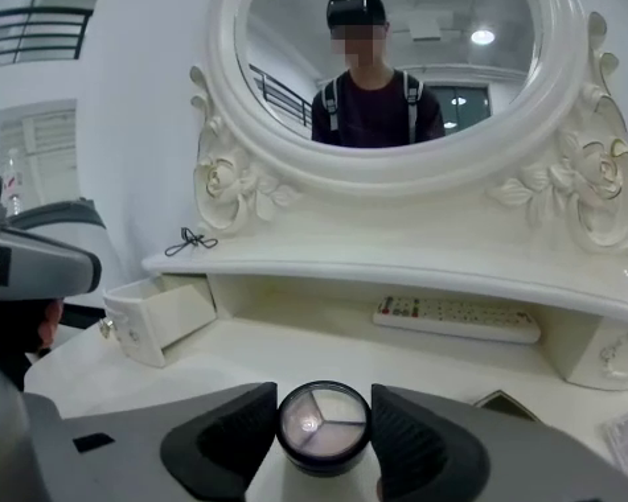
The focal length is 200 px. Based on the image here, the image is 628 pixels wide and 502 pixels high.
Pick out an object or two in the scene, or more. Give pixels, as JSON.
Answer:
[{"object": "round black pot", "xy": [321, 426]}]

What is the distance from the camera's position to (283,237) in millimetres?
297

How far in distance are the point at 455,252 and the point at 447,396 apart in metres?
0.12

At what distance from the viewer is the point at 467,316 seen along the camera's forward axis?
169 mm

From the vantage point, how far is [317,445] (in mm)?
60

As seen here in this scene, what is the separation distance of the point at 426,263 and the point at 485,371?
116mm

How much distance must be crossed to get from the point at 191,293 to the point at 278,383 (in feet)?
0.54

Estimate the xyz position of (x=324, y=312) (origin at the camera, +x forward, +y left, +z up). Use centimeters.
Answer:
(24.8, -1.4, -7.9)

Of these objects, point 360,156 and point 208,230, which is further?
point 208,230

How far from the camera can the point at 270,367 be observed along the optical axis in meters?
0.16

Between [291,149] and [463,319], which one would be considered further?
[291,149]

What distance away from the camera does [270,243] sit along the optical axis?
0.26 meters

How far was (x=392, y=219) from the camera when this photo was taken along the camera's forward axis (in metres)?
0.23

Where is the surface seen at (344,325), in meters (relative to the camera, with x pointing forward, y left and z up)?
(0.217, -0.035, -0.086)

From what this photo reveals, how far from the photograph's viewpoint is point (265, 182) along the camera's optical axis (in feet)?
0.96

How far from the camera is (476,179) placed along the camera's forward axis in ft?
0.55

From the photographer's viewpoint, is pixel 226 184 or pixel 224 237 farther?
pixel 224 237

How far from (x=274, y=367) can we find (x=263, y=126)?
0.959 feet
